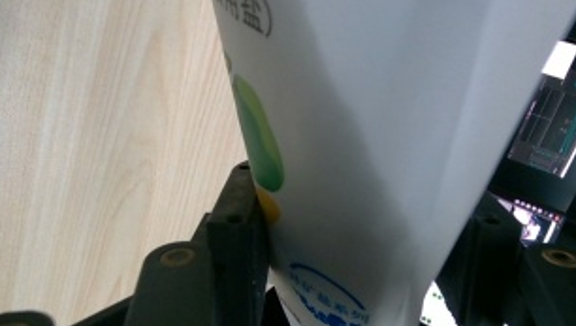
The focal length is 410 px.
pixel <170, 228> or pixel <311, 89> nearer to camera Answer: pixel <311, 89>
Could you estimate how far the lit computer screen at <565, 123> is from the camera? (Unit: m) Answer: ~1.207 metres
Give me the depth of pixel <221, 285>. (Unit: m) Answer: ~0.079 metres
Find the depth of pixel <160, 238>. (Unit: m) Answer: ~0.290 metres
